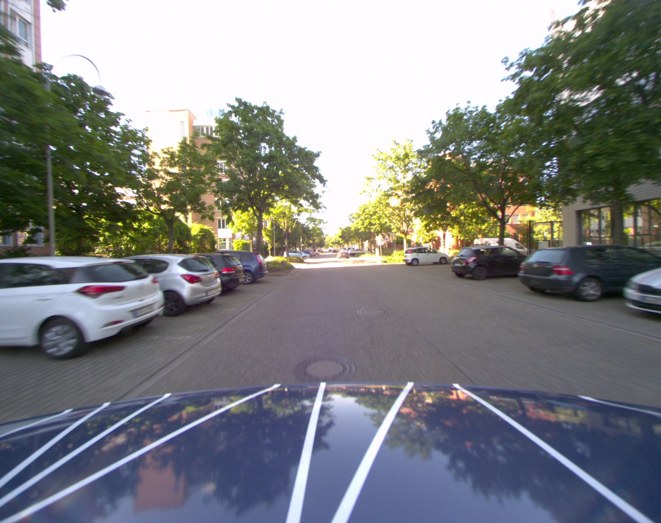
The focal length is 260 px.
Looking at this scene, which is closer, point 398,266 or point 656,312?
point 656,312

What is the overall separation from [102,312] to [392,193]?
23455 mm

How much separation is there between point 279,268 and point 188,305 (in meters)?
12.7

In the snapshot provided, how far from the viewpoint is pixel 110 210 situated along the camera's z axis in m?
13.6

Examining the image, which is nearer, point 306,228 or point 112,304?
point 112,304

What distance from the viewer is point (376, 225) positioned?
4613 cm

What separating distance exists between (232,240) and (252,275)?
39.2 metres

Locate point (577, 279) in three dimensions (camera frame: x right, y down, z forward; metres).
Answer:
(6.21, 0.46, 6.75)

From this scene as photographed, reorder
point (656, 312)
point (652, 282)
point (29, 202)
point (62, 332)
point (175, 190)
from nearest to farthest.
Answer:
point (62, 332) < point (656, 312) < point (652, 282) < point (29, 202) < point (175, 190)

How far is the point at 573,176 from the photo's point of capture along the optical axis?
830 cm

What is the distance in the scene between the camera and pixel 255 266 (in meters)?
12.0

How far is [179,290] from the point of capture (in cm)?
600

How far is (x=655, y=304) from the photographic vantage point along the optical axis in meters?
5.12

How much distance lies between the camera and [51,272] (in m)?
3.79

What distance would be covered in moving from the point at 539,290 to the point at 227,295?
397 inches

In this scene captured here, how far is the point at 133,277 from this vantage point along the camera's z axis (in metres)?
4.76

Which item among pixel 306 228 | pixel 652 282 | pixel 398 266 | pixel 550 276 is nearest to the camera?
pixel 652 282

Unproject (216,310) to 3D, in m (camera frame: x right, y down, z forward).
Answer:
(-3.33, 1.39, 7.43)

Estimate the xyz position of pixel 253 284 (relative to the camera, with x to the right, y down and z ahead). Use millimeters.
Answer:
(-3847, 1101, 12674)

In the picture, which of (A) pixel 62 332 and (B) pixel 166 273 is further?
(B) pixel 166 273

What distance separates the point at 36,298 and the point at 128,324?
3.94 ft

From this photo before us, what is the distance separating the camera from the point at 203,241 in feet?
131

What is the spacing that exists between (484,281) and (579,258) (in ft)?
14.8
